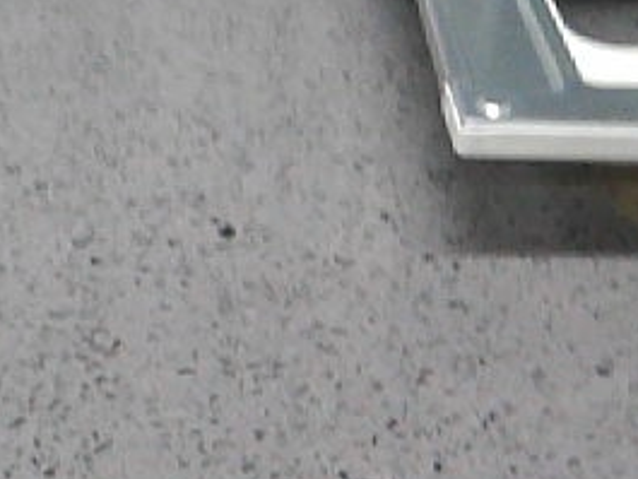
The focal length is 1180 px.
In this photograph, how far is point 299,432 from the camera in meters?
0.21

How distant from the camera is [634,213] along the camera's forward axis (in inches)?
11.04

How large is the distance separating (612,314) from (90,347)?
4.23 inches

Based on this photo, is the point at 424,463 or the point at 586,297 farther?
the point at 586,297

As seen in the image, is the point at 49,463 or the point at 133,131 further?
the point at 133,131

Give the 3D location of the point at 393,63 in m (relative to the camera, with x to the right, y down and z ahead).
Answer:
(0.022, -0.051, 0.341)

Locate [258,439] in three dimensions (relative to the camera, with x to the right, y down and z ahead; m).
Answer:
(-0.011, 0.036, 0.213)

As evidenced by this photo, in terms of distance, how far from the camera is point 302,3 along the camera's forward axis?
1.222 ft

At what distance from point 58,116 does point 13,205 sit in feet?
0.14

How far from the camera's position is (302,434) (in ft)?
0.70

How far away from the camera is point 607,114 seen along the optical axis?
24.3cm

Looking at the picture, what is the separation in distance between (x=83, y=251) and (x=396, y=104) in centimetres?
10.4

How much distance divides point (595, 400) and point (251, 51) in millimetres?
161

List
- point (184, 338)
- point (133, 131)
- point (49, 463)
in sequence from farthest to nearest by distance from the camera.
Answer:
point (133, 131), point (184, 338), point (49, 463)

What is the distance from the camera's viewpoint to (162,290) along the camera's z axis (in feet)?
0.81

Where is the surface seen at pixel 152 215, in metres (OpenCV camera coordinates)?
(-0.038, -0.005, 0.270)

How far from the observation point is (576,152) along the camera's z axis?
9.55 inches

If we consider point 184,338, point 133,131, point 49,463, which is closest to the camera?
point 49,463

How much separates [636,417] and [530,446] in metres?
0.02

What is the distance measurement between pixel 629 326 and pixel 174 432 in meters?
0.10

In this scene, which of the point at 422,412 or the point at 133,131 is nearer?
the point at 422,412

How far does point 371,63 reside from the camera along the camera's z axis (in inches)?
13.39

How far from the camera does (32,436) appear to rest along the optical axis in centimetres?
21.0
